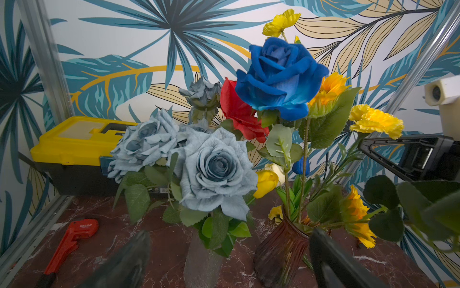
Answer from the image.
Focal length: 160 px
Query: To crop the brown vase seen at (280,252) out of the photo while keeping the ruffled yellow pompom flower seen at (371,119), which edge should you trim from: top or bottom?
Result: Bottom
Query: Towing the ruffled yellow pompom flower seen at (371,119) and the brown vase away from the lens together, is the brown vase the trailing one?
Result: No
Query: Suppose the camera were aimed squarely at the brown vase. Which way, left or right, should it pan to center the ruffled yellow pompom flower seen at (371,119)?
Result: Right
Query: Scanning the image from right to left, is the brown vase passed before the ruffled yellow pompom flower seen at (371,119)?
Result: No
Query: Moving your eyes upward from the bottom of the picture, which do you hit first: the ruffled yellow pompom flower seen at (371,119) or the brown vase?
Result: The brown vase
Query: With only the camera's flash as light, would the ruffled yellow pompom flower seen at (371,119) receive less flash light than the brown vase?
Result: No
